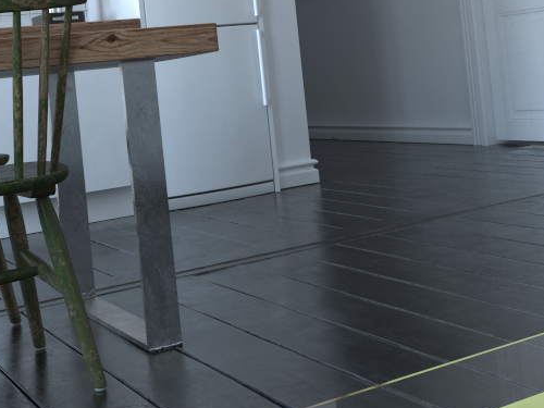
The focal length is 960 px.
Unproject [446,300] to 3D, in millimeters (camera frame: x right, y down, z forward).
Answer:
(424, 230, 2388)

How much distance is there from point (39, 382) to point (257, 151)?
257 cm

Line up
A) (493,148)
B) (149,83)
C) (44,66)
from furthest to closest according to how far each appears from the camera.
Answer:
(493,148)
(149,83)
(44,66)

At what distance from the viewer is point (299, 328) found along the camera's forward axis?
2296 mm

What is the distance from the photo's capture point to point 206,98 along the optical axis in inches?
173

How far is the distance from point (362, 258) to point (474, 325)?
2.72 feet

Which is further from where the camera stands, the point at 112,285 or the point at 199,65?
the point at 199,65

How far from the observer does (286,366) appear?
203 cm

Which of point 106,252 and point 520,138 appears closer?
point 106,252

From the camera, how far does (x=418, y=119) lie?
6262 millimetres

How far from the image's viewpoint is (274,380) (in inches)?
76.8

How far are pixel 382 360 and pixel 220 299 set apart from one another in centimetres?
75

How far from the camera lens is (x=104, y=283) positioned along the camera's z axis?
2978mm

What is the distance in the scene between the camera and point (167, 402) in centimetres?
190

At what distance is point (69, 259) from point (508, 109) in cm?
408

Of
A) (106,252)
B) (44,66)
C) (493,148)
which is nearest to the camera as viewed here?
(44,66)

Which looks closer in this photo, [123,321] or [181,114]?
[123,321]

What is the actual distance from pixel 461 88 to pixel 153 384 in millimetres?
4206

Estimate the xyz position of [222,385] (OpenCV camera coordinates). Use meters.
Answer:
(-0.10, 0.35, 1.96)

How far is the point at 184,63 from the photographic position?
14.2ft

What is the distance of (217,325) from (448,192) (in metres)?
1.94

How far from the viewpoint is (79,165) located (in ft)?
8.94

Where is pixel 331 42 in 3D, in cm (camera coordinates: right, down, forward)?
(44, -118, 700)
